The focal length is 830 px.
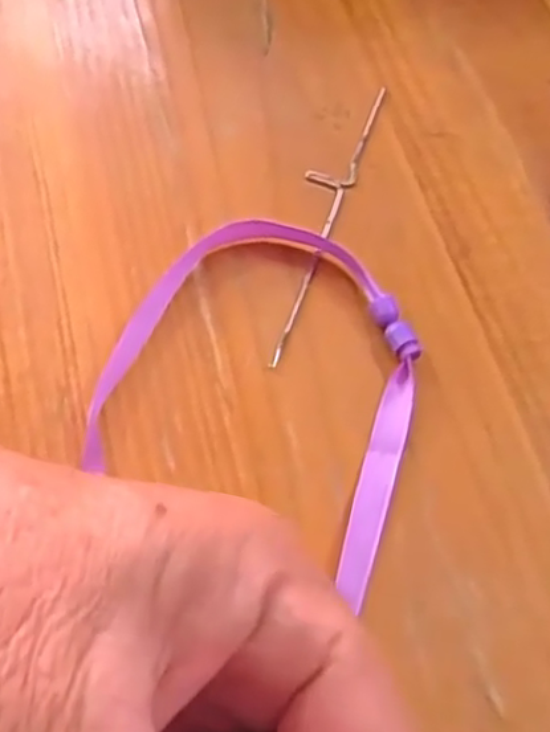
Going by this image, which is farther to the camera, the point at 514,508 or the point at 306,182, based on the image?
the point at 306,182

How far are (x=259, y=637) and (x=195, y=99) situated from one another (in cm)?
22.8

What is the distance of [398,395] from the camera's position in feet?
0.831

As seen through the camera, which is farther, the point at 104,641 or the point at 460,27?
the point at 460,27

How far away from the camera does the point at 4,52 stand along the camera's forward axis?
12.35 inches

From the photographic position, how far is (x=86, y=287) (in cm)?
26.4

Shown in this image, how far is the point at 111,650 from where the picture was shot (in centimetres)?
12.2

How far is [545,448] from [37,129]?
205 mm

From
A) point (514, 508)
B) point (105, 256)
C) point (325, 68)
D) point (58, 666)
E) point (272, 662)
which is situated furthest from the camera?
point (325, 68)

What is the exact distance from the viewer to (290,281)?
0.271 m

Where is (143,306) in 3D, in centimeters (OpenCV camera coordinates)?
(-4.2, -1.9, 25.8)

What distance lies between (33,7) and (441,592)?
27.0cm

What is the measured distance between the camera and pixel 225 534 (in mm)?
139

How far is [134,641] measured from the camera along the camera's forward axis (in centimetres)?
12.4

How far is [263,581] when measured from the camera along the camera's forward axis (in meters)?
0.138

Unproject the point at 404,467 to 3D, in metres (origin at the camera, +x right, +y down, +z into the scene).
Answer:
(0.036, 0.029, 0.241)

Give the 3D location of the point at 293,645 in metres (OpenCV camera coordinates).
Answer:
(0.003, 0.046, 0.137)

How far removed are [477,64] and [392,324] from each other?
13.4cm

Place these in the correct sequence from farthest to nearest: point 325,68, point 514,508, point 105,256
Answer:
point 325,68
point 105,256
point 514,508

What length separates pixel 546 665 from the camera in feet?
0.728

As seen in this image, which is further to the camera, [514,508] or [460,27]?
[460,27]

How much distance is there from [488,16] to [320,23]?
2.71 inches
